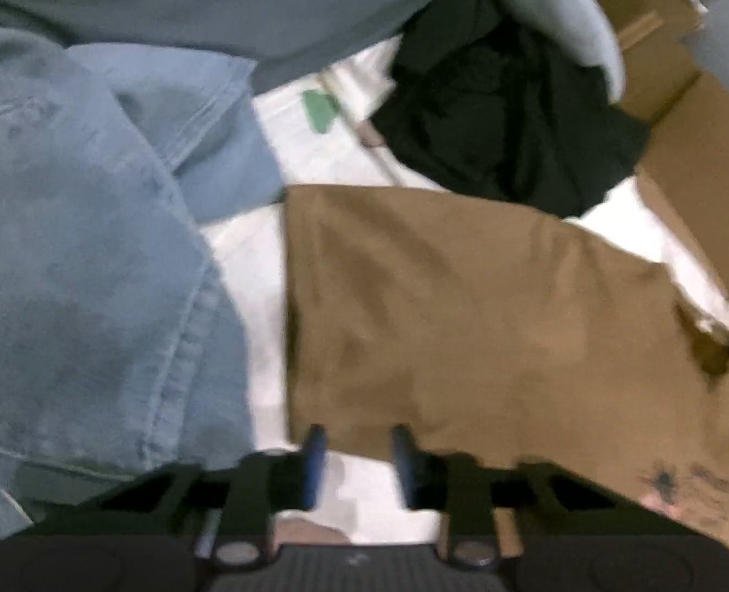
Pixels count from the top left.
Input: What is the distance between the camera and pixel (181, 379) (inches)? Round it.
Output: 7 inches
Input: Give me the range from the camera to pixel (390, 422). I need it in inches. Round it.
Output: 9 inches
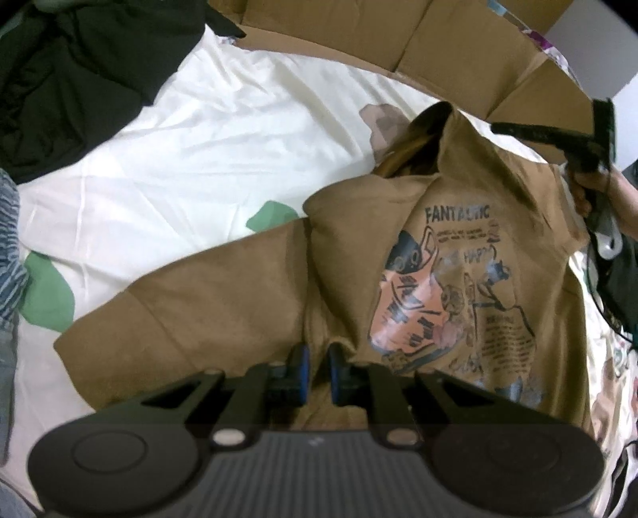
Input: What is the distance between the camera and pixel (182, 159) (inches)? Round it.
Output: 8 inches
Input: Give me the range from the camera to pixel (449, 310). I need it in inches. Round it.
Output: 9 inches
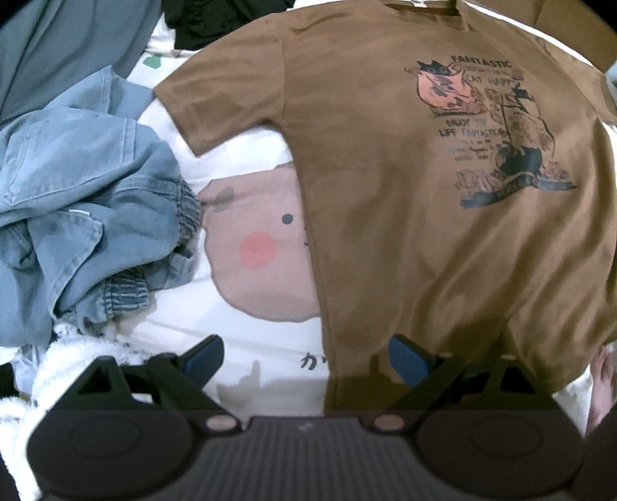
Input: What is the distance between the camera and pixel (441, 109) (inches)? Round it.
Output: 11 inches
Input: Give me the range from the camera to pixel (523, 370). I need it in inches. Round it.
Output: 3 inches
